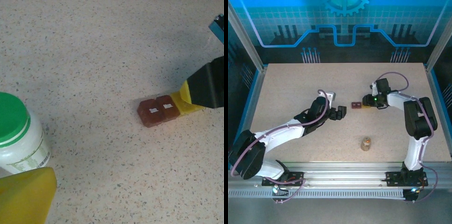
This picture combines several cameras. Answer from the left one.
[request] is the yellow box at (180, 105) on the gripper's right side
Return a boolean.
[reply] true
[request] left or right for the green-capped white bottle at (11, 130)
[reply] That's left.
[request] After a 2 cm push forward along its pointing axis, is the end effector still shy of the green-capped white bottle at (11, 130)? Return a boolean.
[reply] true
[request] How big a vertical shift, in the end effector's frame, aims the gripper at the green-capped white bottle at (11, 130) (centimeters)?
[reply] Roughly 0.3 cm up.
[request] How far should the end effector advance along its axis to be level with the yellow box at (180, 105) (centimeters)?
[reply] 19.1 cm.
